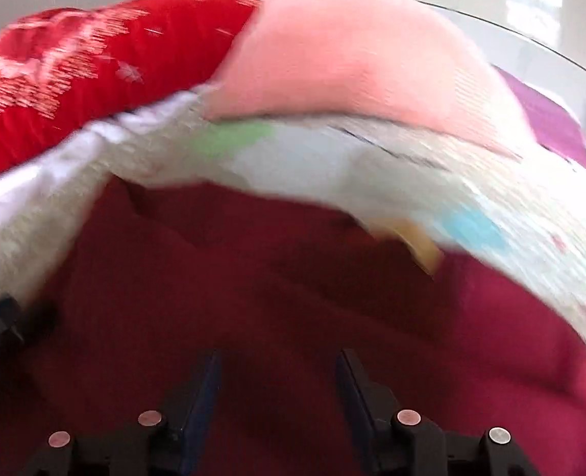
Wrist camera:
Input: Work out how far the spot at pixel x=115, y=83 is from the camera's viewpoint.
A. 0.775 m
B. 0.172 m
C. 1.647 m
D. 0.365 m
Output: D.
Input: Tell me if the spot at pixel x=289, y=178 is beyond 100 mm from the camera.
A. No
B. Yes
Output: B.
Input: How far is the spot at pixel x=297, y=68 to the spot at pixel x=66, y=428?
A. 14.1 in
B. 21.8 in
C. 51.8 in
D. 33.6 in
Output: A.
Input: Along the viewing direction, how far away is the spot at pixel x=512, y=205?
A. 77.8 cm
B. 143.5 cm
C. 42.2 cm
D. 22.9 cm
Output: D.
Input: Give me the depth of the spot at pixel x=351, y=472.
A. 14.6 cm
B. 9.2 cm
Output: B.
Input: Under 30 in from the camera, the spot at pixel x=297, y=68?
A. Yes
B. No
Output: A.
